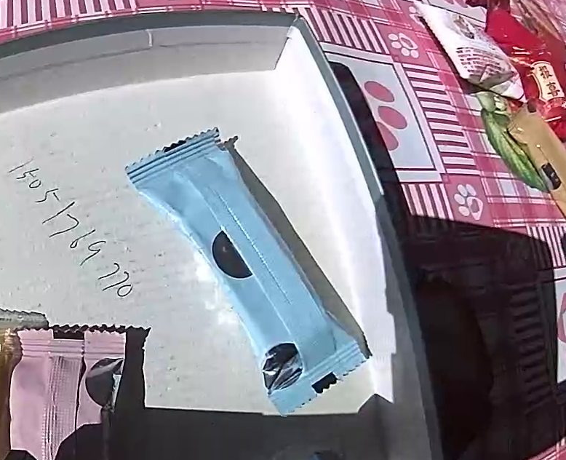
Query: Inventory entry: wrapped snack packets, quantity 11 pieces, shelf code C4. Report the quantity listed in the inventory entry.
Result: The listed quantity is 11 pieces.
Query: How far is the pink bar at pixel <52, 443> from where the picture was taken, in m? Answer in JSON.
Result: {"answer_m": 0.108}
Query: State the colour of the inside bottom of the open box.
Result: The inside bottom of the box is white.
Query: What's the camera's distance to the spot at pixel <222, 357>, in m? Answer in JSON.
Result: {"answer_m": 0.146}
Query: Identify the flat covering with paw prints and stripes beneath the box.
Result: A tablecloth
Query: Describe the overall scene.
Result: A shallow open box holding individually wrapped packets sits on a patterned tablecloth in bright light. Handwritten digits run across the bottom of the box, and more wrapped items lie on the cloth outside it. Strong shadows fall across the box and the table.
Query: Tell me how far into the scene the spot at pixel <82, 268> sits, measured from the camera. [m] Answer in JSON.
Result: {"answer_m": 0.139}
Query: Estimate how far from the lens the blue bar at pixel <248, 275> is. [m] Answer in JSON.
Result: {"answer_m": 0.142}
